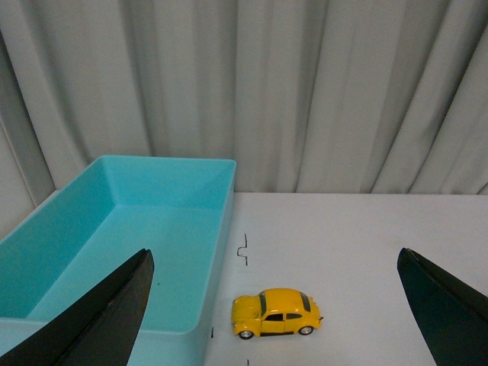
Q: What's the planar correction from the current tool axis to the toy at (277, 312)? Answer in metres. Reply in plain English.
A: To line the gripper up with the toy at (277, 312) in its own frame, it should move 0.029 m right and 0.219 m down.
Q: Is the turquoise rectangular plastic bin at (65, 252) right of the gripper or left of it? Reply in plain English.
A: To reach the turquoise rectangular plastic bin at (65, 252), the hand has to go left.
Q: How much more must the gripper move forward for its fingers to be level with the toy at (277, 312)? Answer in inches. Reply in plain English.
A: The forward distance from the fingertips along the tool axis to the toy at (277, 312) is 5.7 in.
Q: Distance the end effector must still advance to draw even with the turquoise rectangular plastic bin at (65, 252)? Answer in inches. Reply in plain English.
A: The gripper's remaining advance to be level with the turquoise rectangular plastic bin at (65, 252) is 9.9 in.
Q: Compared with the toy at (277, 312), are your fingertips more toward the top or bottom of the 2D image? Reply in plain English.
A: The fingertips are nearer the top of the 2D image than the toy at (277, 312).
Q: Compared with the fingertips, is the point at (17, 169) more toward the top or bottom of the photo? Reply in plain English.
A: The point at (17, 169) is closer to the top edge than the fingertips.
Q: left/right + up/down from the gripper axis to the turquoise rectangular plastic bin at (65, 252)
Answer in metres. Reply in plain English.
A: The in-plane displacement from the gripper axis to the turquoise rectangular plastic bin at (65, 252) amounts to 0.264 m left and 0.227 m down.
